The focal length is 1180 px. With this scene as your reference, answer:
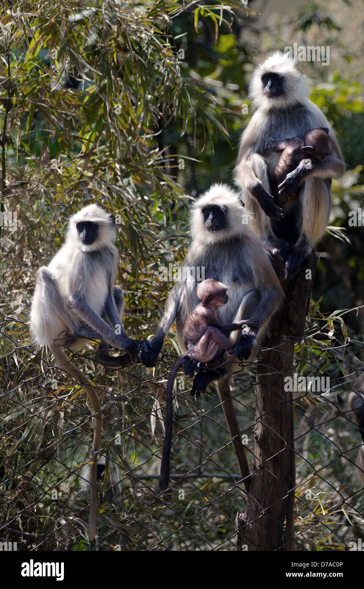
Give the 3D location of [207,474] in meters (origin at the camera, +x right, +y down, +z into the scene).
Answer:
(0.20, 1.42, 9.34)

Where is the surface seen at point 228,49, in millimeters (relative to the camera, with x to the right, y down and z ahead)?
(684, -3612, 17453)

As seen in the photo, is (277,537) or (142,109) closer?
(277,537)

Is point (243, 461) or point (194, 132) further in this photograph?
point (194, 132)

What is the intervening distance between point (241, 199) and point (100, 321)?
5.59 feet

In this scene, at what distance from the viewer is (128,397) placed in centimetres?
768

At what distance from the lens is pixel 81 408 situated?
568cm

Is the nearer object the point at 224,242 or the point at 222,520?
the point at 224,242

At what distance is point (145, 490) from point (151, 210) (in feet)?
8.97

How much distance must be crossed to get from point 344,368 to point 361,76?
17242mm

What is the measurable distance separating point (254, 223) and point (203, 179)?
10.9 metres

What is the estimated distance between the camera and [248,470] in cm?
600

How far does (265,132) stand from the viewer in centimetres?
793

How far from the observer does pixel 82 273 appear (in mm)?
6664

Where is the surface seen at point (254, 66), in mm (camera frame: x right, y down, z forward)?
(1088, -3435, 17828)

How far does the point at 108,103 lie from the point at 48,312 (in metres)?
2.43

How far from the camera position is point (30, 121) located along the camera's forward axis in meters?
9.21

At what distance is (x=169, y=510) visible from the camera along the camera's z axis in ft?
31.6

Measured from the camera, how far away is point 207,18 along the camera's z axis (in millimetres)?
16609

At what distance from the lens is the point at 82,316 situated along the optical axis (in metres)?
6.45

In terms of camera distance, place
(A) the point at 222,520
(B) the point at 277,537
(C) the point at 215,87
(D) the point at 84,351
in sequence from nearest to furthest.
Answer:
(B) the point at 277,537 → (D) the point at 84,351 → (A) the point at 222,520 → (C) the point at 215,87

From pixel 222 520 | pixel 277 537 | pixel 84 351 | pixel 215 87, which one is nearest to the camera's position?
pixel 277 537

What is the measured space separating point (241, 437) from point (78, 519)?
123 cm
